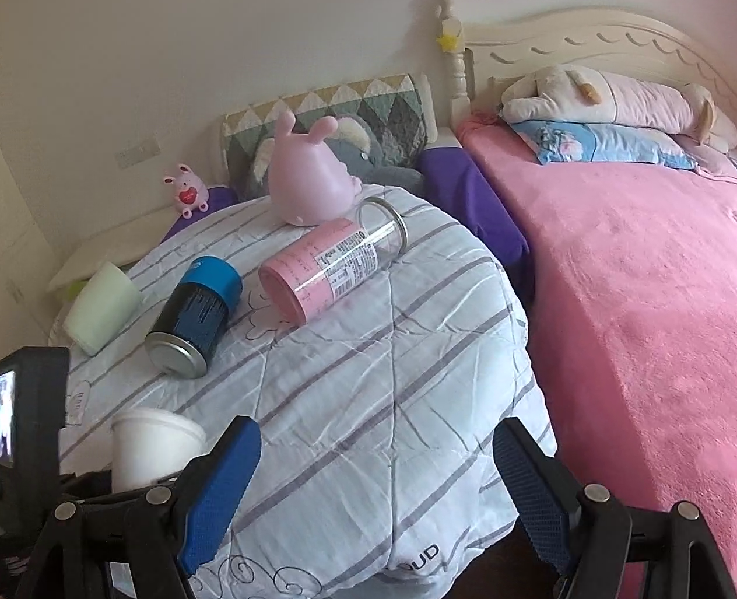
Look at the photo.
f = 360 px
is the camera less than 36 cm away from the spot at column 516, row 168 No.
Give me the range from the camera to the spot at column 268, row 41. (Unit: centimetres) 99.4 cm.
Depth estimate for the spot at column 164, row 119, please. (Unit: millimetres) 1156 mm.
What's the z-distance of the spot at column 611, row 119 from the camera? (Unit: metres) 0.851 m.
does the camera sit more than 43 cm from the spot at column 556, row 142 Yes.
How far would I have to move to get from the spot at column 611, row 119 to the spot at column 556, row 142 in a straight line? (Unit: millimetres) 288 mm.
